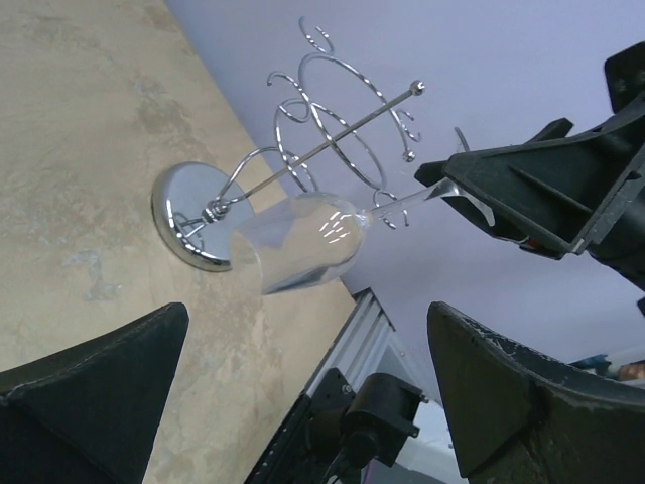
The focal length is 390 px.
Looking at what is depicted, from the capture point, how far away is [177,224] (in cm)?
45.1

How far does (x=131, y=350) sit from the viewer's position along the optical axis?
4.16 inches

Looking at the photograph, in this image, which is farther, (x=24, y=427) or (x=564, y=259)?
(x=564, y=259)

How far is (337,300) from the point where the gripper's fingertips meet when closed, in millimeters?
520

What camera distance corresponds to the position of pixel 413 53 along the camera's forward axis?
55.9 cm

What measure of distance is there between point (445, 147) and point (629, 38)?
0.807 ft

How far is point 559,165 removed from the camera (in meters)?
0.215

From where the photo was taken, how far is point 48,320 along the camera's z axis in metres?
0.332

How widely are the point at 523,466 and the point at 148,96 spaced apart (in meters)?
0.566

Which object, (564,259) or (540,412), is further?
(564,259)

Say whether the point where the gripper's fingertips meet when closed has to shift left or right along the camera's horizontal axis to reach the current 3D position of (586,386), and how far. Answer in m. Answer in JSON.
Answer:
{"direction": "right", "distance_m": 0.055}

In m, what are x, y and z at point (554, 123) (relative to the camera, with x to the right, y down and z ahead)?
(0.172, -0.092, 0.293)

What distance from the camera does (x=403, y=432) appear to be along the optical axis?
0.392 meters

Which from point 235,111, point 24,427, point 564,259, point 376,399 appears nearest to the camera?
point 24,427

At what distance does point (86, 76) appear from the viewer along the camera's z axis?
1.474 feet

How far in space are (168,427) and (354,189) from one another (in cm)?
45.7

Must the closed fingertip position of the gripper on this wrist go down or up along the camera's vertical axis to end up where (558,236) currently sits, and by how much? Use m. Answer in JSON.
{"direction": "up", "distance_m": 0.030}

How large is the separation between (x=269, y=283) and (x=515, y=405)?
0.718 ft

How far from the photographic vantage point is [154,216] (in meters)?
0.448

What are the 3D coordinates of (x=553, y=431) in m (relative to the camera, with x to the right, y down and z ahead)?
(0.040, 0.032, 0.068)

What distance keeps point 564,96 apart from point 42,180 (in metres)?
0.622

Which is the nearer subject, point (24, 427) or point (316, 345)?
point (24, 427)

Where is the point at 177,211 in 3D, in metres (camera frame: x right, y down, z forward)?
(-0.175, -0.040, 0.457)

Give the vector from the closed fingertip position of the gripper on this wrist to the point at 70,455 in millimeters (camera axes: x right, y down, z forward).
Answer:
(-45, 19, -68)

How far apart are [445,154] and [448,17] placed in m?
0.186

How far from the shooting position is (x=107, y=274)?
0.384 metres

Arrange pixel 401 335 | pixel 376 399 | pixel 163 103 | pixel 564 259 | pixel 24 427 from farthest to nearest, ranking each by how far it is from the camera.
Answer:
1. pixel 401 335
2. pixel 564 259
3. pixel 163 103
4. pixel 376 399
5. pixel 24 427
